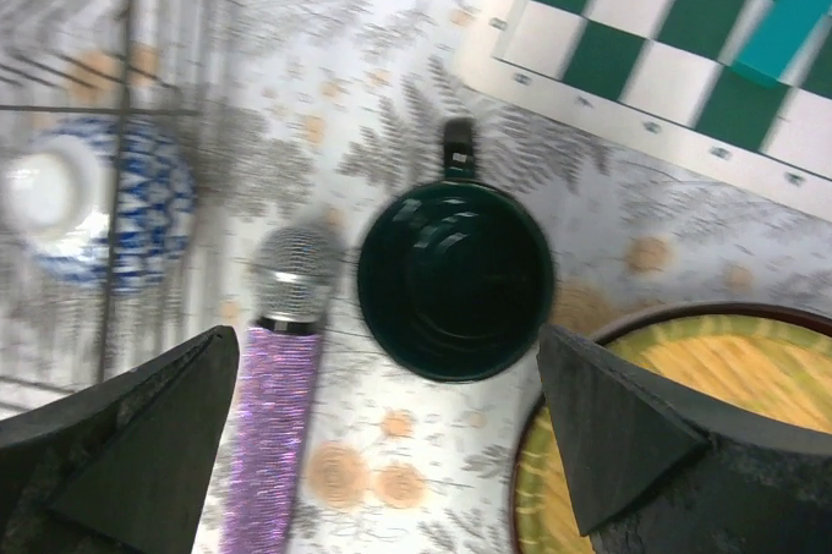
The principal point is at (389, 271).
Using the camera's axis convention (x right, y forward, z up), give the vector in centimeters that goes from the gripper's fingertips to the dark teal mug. [3.9, 15.9, 1.5]
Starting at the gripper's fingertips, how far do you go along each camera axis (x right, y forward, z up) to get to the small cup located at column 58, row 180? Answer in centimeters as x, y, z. [-18.1, 13.9, 6.8]
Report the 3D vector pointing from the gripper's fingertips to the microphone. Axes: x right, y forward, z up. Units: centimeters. [-4.9, 14.2, 2.9]
